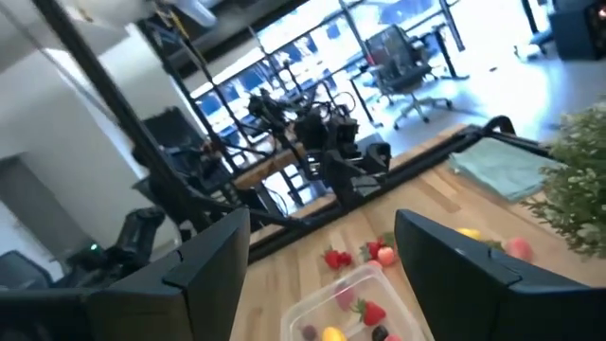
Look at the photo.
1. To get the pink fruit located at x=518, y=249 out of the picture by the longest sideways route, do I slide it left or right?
left
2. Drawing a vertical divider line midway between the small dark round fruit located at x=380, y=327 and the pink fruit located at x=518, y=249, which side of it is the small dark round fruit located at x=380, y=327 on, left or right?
left
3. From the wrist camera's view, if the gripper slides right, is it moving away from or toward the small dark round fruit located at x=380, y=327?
toward
